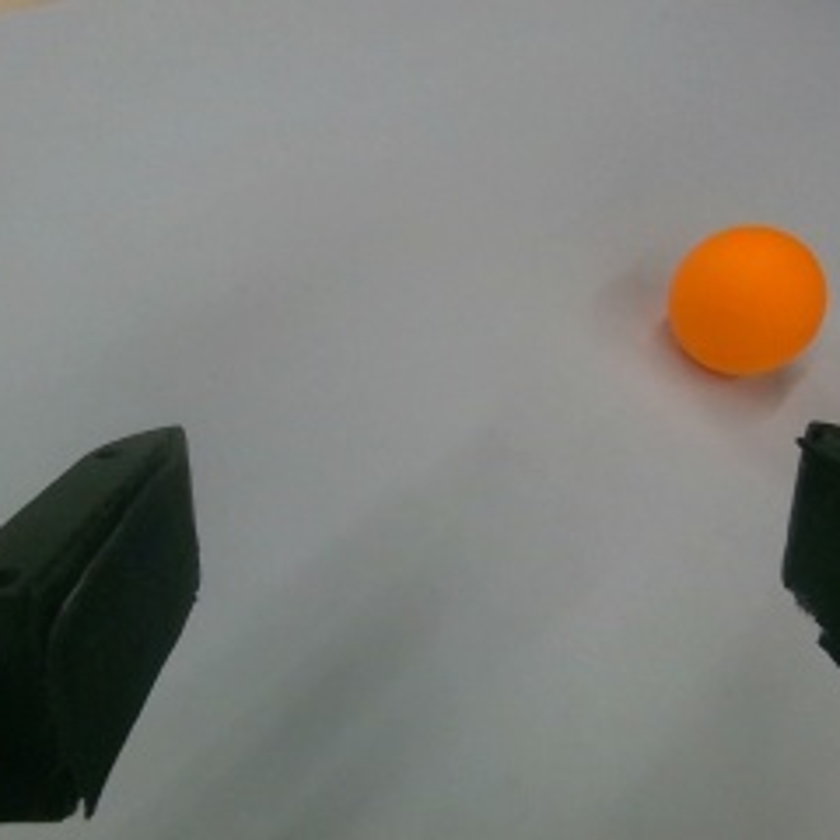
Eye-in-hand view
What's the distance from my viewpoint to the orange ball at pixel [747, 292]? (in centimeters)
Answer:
Its depth is about 19.1 centimeters.
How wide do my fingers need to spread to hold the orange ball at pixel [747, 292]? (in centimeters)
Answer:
3.9 centimeters wide.
